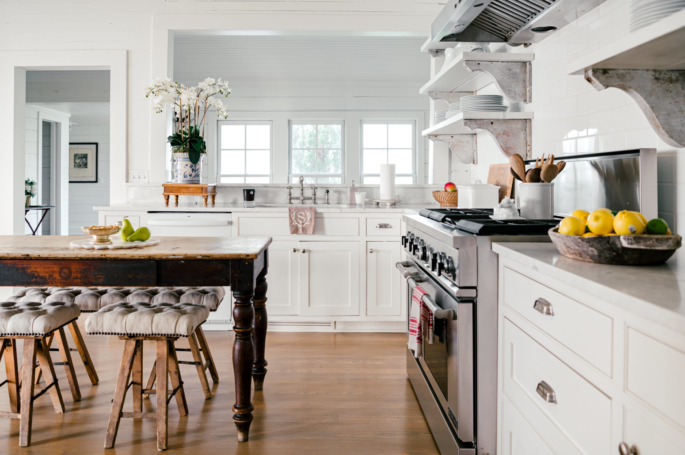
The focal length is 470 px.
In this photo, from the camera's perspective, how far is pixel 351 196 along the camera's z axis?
13.6 ft

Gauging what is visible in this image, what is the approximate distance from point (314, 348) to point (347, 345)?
26 cm

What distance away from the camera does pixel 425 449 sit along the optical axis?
2037mm

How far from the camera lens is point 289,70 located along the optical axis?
6.77m

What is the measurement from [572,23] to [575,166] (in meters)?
0.69

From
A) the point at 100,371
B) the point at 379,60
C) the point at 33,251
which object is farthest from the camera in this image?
the point at 379,60

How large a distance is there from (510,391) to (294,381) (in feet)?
5.19

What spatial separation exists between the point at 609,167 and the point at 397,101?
18.4 ft

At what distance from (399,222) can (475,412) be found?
220cm

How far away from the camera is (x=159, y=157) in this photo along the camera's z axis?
13.8 feet

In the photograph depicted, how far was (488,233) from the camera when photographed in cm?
161

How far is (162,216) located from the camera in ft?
12.2

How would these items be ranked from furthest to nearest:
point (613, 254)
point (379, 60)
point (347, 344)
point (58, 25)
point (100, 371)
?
point (379, 60)
point (58, 25)
point (347, 344)
point (100, 371)
point (613, 254)

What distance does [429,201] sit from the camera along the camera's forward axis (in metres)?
4.31

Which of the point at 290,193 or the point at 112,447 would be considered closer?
the point at 112,447

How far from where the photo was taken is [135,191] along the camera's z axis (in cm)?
423

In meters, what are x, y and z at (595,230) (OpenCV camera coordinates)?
(0.66, 0.01, 1.22)

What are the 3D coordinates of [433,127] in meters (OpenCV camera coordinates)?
(0.63, -0.69, 3.24)

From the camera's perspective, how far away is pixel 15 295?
251 centimetres

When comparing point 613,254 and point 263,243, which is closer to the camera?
point 613,254

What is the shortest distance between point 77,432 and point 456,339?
70.1 inches

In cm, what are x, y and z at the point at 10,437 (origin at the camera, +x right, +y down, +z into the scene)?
(-149, 94, 210)

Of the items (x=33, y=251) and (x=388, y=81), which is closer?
(x=33, y=251)
